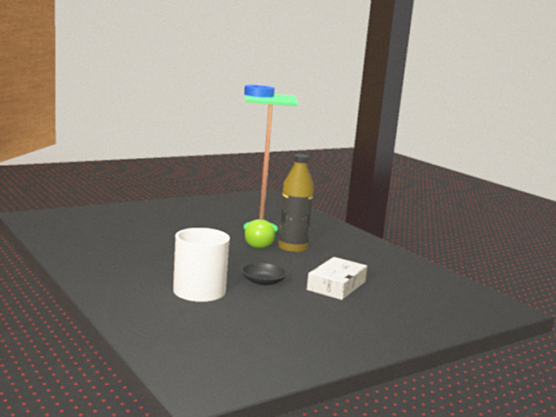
[request] Which one is deeper in the image, the box @ (x=337, y=278) or point (x=453, y=189)?
[reply] point (x=453, y=189)
[request] Which one is deeper in the image, point (x=14, y=242) or the mug @ (x=201, y=264)?
[reply] point (x=14, y=242)
[request] Which one is deeper in the image, point (x=132, y=186) or point (x=235, y=254)?
[reply] point (x=132, y=186)
